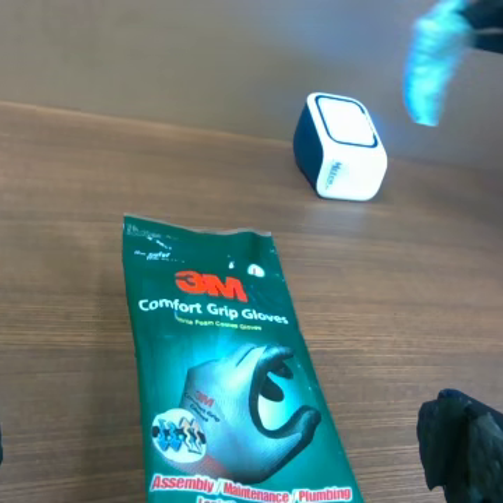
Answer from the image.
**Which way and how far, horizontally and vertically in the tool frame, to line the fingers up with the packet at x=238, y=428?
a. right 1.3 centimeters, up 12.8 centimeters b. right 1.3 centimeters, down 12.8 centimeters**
b. right 1.3 centimeters, down 12.8 centimeters

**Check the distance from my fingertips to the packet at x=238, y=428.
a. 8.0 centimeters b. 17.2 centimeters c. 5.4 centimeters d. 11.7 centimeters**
b. 17.2 centimeters

